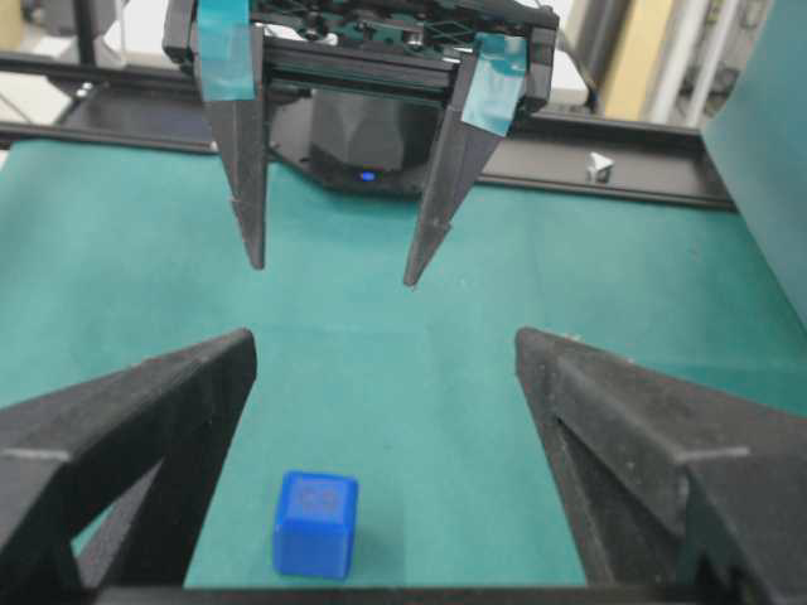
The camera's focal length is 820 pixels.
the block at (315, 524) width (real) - 3.6 centimetres.
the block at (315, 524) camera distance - 37.4 centimetres.
